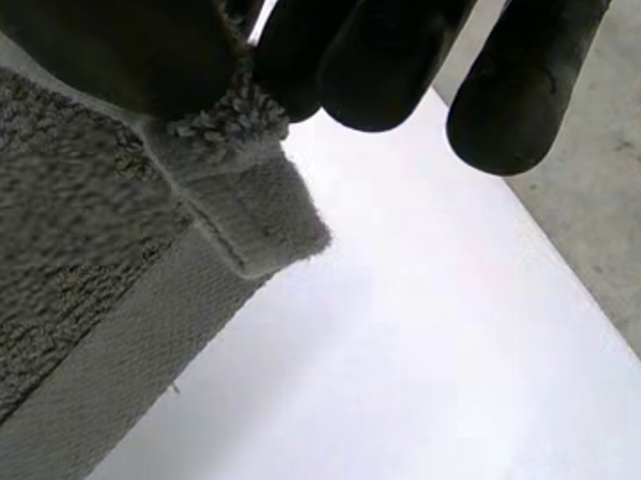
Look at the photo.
In the real scene, the spot at (420, 293) and the spot at (465, 411) are separated by 0.08 m, point to point.
Measured from the camera, the spot at (243, 350) is 0.37 m away.
Relative to the camera, the spot at (504, 293) sits at a depth of 0.57 m.
The depth at the spot at (306, 357) is 0.39 m.
In this image, the depth of the spot at (420, 293) is roughly 0.49 m.
Looking through the camera, the spot at (472, 359) is about 0.49 m away.
